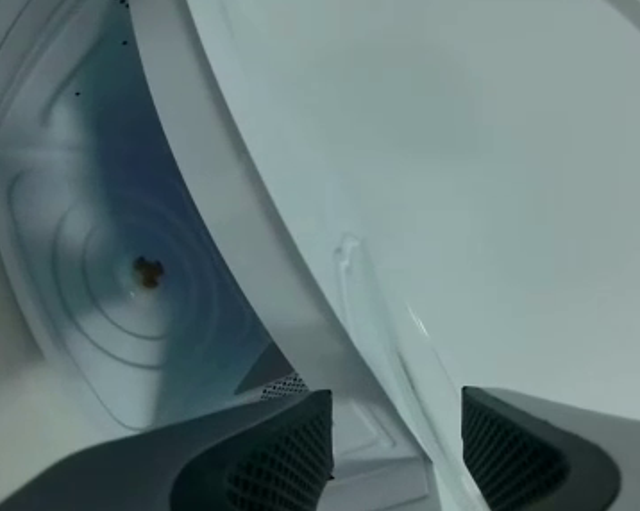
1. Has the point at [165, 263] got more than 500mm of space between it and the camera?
No
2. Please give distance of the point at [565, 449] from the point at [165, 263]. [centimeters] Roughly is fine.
I'd say 37cm.
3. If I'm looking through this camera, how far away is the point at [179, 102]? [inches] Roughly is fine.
Looks like 4in.
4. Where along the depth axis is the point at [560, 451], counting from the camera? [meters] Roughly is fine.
It's roughly 0.03m from the lens.
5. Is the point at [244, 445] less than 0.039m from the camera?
No
